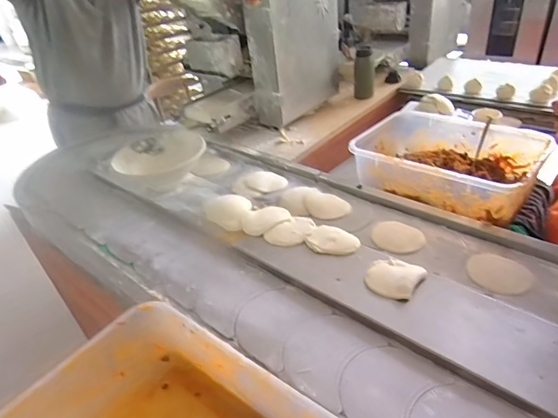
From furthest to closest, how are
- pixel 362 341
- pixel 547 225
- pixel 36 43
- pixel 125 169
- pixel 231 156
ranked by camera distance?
pixel 36 43 → pixel 231 156 → pixel 125 169 → pixel 547 225 → pixel 362 341

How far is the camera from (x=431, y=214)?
77.9 cm

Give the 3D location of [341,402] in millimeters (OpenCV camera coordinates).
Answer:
(82, 253, 504)

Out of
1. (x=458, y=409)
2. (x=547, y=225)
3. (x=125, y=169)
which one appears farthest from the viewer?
(x=125, y=169)

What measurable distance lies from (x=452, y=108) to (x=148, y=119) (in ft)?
3.582

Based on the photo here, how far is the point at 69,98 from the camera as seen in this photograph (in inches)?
51.52

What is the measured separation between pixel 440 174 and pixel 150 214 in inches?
25.23

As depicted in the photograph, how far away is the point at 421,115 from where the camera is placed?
3.279ft

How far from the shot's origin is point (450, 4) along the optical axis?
163.7 cm

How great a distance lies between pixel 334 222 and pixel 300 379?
0.359 meters

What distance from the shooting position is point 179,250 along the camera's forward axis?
0.789m

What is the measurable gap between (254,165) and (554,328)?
0.755 metres

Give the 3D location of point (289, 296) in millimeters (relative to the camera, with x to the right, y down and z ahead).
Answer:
(19, 149, 657)

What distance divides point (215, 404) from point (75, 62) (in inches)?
45.43

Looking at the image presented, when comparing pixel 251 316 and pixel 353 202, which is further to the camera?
pixel 353 202

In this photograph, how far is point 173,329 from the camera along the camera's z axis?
53.6 centimetres

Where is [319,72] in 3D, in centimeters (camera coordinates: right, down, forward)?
(13.4, -44.3, 125.3)

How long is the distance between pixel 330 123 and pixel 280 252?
611 millimetres

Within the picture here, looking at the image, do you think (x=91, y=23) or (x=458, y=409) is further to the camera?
(x=91, y=23)

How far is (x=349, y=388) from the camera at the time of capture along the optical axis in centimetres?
51.7

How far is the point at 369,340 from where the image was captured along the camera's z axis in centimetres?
57.6

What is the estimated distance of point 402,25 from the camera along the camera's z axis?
1506mm

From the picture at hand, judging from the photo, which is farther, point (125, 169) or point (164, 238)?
point (125, 169)
